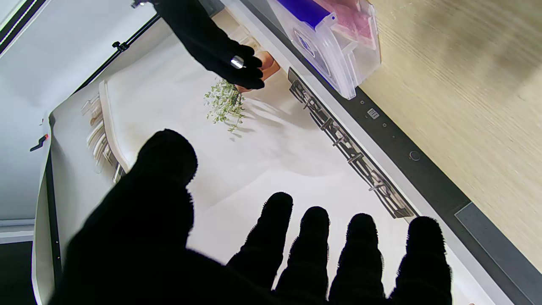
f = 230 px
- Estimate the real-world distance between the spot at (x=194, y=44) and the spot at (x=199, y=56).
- approx 18 mm
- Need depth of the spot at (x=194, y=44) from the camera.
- Roughly 278 mm.
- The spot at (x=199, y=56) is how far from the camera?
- I'd estimate 295 mm.
